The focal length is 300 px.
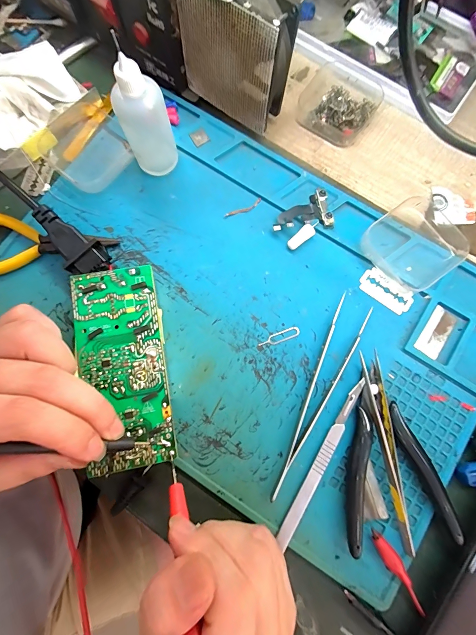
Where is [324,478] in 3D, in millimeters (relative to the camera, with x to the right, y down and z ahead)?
(61, 113, 210)

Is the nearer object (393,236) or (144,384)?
(144,384)

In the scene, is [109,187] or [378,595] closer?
[378,595]

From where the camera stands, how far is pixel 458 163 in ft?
0.866

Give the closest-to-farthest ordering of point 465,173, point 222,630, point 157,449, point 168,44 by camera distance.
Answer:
point 222,630 → point 157,449 → point 168,44 → point 465,173

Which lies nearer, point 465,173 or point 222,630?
point 222,630

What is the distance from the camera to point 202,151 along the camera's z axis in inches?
10.16

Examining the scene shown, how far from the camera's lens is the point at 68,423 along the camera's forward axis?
15.0cm

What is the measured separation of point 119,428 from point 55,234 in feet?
0.481

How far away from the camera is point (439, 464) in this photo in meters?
0.212

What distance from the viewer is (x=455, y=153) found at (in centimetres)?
26.5

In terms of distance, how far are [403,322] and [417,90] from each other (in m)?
0.153

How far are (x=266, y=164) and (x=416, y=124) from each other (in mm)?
143

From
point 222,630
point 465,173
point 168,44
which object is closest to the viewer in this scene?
point 222,630

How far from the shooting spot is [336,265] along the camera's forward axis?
0.789 ft

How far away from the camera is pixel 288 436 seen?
21.6 cm

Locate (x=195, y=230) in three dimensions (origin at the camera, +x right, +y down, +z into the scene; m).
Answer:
(-0.036, -0.072, 0.249)

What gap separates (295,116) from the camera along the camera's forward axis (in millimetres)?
271

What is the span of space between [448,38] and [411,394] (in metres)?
0.334

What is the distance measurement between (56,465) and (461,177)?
14.52 inches

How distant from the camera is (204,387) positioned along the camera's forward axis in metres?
0.223

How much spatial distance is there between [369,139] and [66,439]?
1.058ft

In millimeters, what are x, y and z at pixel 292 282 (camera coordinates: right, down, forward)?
(44, -28, 241)
